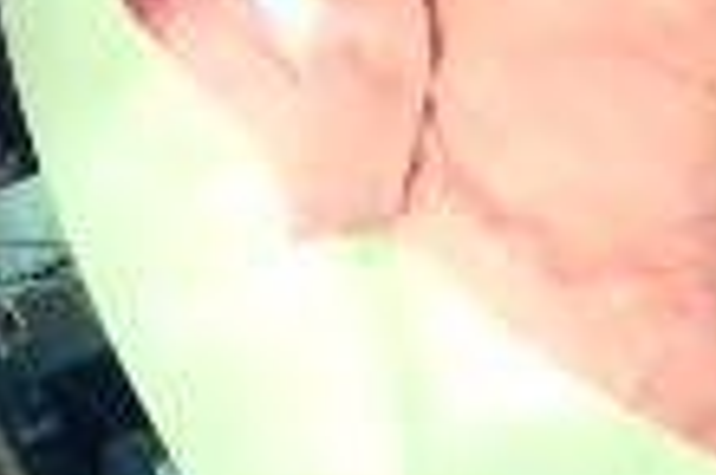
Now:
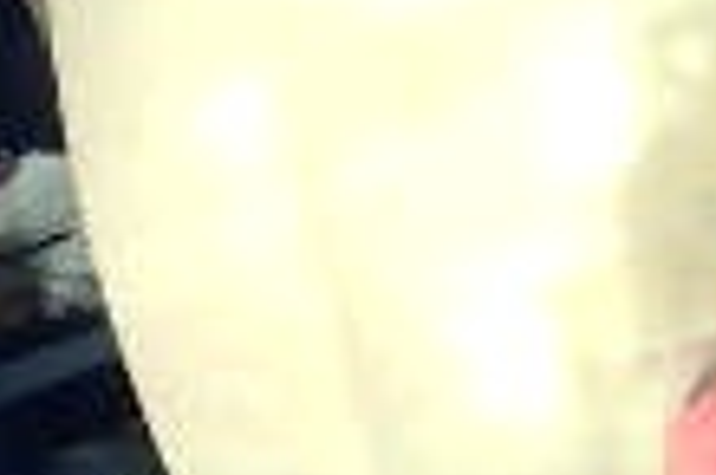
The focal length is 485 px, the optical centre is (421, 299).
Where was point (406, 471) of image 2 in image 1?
[164, 87]
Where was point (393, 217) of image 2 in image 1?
out of view
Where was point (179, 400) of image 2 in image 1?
[64, 173]
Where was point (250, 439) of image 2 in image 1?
[96, 161]
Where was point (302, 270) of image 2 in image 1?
out of view
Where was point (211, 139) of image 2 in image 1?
out of view
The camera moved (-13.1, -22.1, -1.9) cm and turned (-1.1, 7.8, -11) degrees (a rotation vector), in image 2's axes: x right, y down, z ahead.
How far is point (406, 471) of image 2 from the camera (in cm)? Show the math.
Match in image 1: (164, 87)
Lens distortion: too large to triangulate
Depth ≈ 22.0 cm
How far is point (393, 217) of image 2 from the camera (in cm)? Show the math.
Match in image 1: out of view, so can't triangulate
Depth ≈ 19.1 cm
